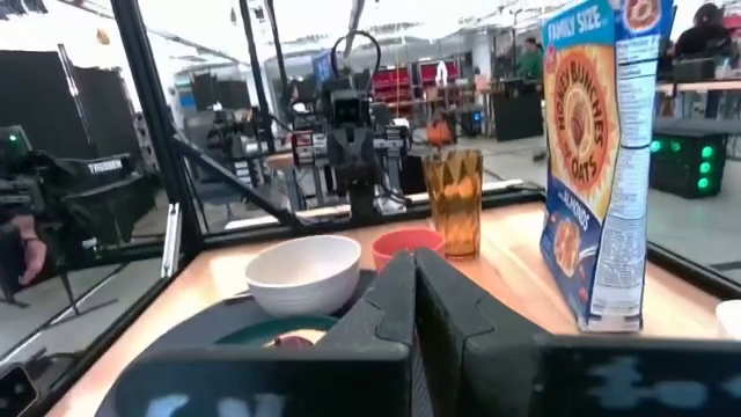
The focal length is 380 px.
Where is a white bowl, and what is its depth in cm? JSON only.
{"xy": [302, 273], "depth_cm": 55.0}
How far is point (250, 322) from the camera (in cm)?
49.0
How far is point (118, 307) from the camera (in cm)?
59.1
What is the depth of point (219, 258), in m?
0.738
